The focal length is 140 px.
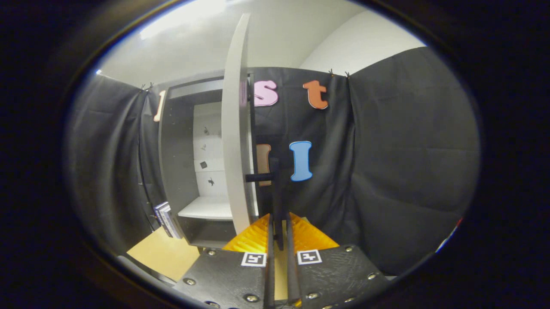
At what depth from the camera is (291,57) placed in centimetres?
201.2

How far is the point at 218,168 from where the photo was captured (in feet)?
2.389

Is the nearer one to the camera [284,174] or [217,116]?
[217,116]

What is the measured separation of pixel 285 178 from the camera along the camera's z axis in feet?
3.236

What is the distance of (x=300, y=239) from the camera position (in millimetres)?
92

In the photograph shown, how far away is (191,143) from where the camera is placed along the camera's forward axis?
0.684m

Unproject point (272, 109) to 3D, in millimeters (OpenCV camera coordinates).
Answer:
(-45, -397, 900)

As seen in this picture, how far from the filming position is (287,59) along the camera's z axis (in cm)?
206.9

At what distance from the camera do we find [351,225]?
1.010m

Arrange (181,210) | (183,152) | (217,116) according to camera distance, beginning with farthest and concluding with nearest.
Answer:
(217,116) → (183,152) → (181,210)

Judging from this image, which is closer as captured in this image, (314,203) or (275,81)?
(275,81)

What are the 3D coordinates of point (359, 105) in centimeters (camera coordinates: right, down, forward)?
(65.7, -51.2, 93.1)

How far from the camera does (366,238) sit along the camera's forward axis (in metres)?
0.773

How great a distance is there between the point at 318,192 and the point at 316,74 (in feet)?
3.676

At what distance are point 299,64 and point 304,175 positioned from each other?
104.25 inches

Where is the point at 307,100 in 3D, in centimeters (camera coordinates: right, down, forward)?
(21.4, -50.3, 93.8)

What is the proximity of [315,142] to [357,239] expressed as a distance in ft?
3.424

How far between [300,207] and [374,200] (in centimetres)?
57.4

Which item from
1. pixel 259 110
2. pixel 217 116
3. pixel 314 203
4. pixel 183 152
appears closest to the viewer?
pixel 183 152

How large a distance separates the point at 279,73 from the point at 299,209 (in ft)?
4.031

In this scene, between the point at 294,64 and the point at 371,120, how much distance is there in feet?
7.720

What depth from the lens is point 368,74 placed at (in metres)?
0.727
